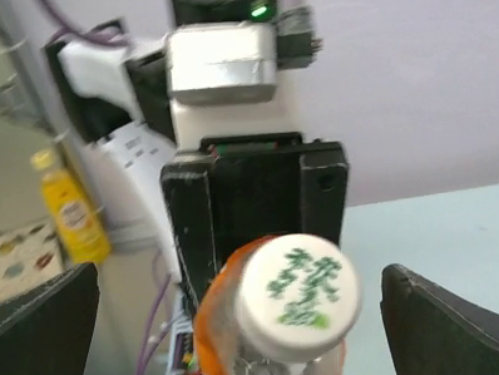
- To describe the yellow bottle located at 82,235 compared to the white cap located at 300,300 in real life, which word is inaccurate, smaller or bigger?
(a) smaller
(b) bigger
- a
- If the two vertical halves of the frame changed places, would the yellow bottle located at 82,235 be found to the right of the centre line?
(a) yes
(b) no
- a
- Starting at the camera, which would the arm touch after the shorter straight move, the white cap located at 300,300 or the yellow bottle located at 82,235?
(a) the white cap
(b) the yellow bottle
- a
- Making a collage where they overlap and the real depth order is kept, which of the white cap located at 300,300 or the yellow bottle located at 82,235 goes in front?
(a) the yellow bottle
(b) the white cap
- b
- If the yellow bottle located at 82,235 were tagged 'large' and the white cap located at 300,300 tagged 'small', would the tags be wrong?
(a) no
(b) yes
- a
